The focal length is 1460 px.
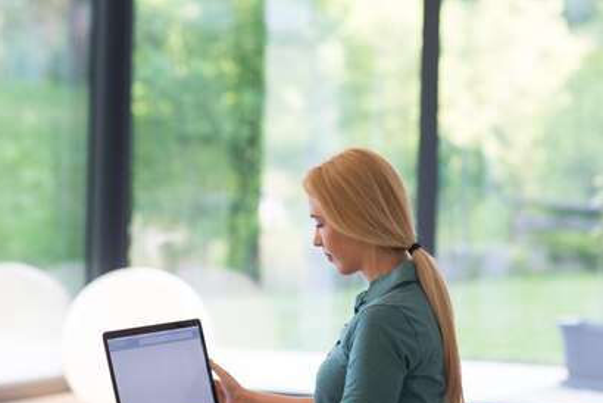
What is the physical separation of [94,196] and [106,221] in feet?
0.54

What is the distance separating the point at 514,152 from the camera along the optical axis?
7423 mm

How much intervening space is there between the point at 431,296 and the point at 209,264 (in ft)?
16.1

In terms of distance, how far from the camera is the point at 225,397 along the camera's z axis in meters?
3.33

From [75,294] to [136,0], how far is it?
5.26ft

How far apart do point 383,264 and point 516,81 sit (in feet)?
15.0

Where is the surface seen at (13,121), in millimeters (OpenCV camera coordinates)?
(-1405, -393, 7118)

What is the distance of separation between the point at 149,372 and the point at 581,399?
4549 millimetres

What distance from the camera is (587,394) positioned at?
726 cm

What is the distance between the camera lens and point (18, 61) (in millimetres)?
7118

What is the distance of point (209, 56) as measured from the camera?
25.4 ft

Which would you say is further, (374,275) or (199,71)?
(199,71)

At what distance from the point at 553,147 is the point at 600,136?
0.77ft

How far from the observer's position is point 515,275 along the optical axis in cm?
742

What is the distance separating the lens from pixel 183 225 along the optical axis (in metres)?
7.85

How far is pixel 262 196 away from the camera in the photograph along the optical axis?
305 inches

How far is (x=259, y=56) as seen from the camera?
771cm

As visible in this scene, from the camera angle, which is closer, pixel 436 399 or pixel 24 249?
pixel 436 399

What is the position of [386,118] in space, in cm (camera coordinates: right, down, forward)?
(43, -43, 754)

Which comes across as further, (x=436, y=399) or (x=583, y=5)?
(x=583, y=5)

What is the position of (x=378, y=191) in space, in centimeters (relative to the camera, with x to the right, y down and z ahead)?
(15, -2, 294)
